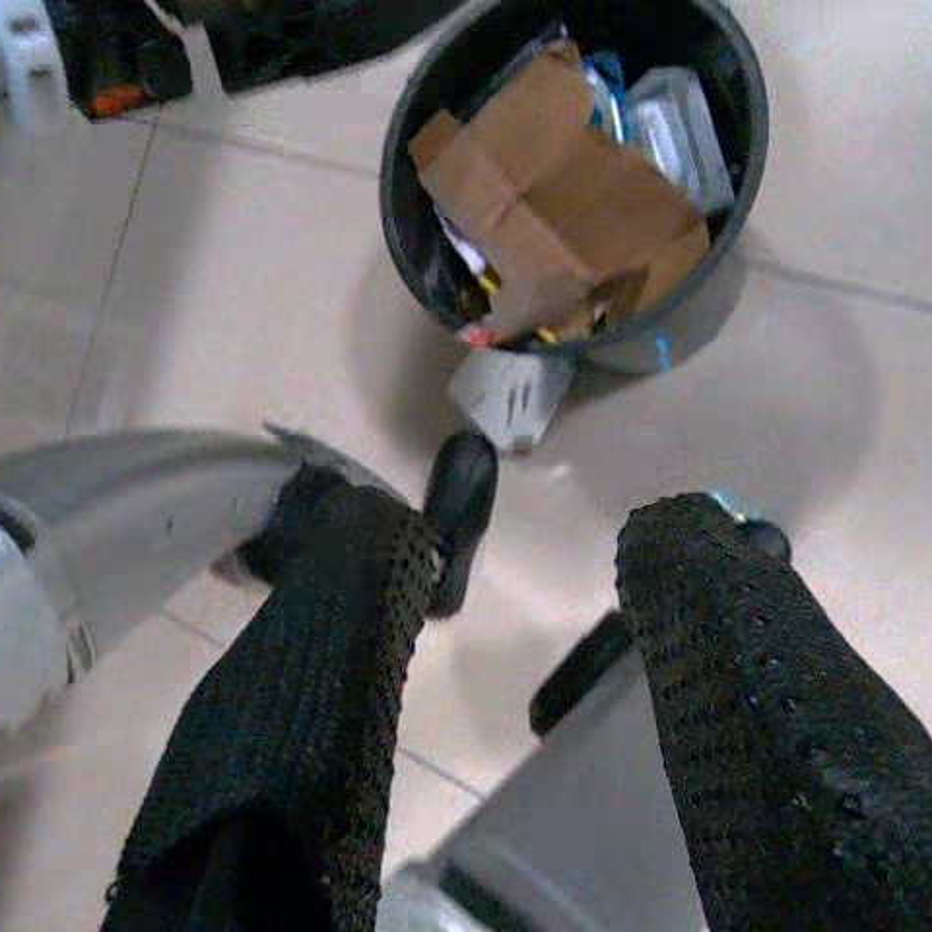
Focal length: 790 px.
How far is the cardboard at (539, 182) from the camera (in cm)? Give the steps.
Actual span ~ 14.7 cm
Opposite edges: (491, 100), (600, 286)
Span in the image = sqrt((600 - 491)**2 + (286 - 100)**2) = 216 px
Distance from the camera = focal length * actual span / span in the image = 790 * 14.7 / 216 = 53.8 cm
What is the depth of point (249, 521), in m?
0.41
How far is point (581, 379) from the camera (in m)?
0.70
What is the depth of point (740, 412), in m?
0.65
